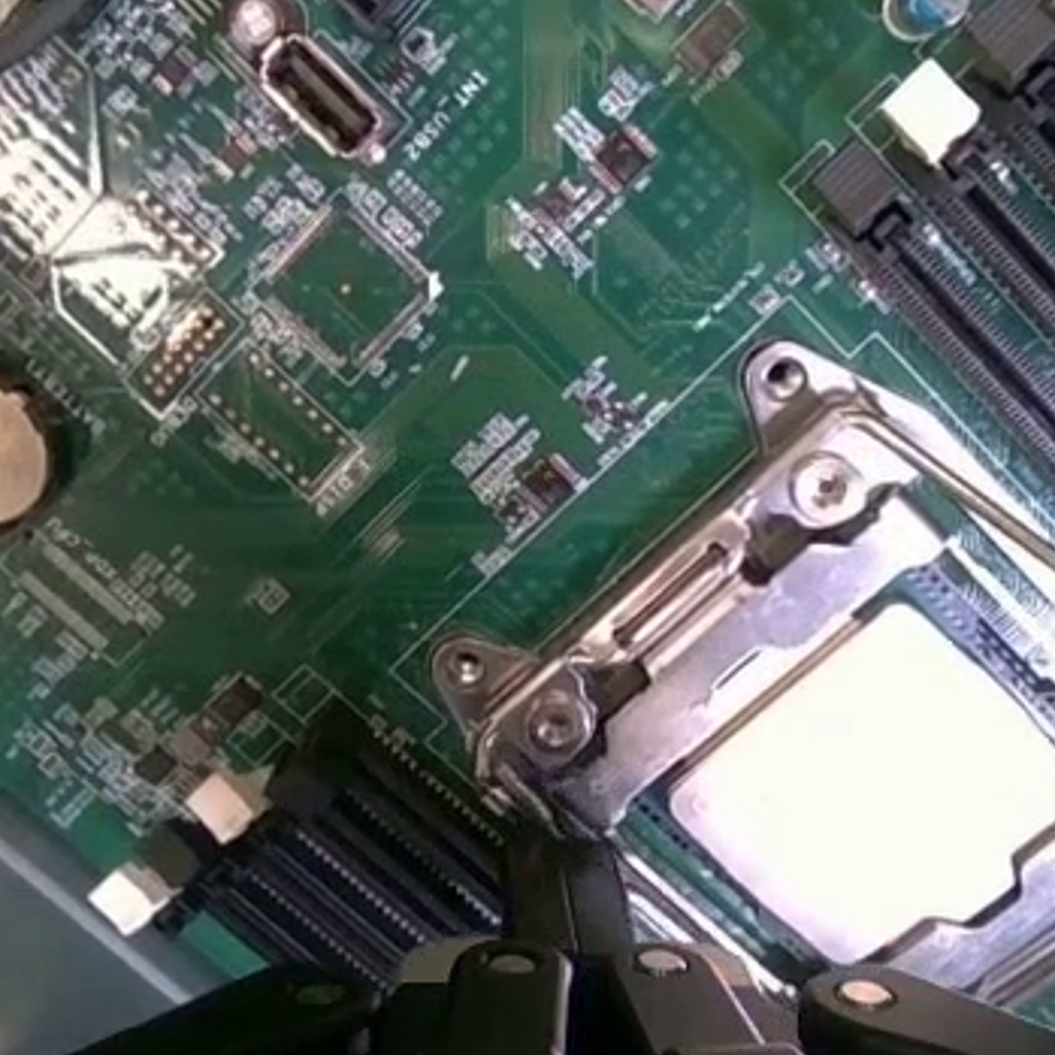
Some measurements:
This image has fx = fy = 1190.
### Give your best guess for how wide the cpu is. Tell me briefly.
43 mm or so.

### Find the depth of the cpu. Tell me briefly.
The depth is 154 mm.

